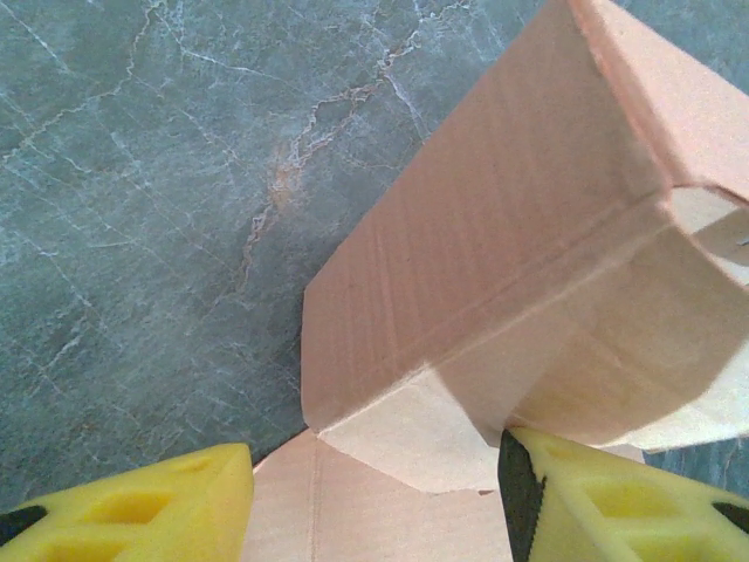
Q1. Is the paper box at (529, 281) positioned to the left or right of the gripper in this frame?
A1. Should be right.

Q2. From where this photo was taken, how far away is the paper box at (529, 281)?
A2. Roughly 0.063 m.

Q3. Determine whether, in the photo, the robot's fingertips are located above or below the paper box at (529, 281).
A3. The robot's fingertips appear below the paper box at (529, 281) in the photo.

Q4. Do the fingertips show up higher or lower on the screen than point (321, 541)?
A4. The fingertips are higher in the 2D image.

